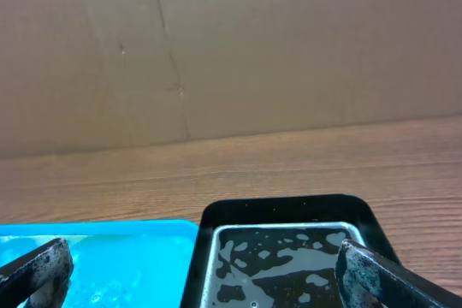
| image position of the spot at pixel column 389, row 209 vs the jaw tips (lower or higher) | Higher |
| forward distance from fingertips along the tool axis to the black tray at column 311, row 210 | 21 cm |
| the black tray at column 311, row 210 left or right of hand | Right |
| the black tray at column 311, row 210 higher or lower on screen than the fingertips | Higher |
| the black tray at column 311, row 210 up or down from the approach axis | Down |
